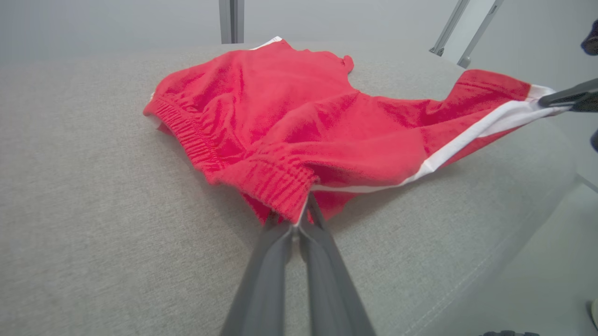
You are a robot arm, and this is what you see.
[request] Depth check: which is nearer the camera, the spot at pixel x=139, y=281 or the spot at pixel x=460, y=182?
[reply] the spot at pixel x=139, y=281
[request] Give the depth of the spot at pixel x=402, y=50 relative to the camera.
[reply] 51.3 centimetres
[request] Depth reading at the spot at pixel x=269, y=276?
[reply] 6.3 centimetres
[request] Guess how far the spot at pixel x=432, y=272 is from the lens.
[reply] 17.9 centimetres
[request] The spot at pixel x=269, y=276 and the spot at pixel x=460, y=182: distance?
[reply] 26.0 centimetres
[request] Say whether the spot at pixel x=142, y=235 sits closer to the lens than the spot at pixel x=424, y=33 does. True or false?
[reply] true
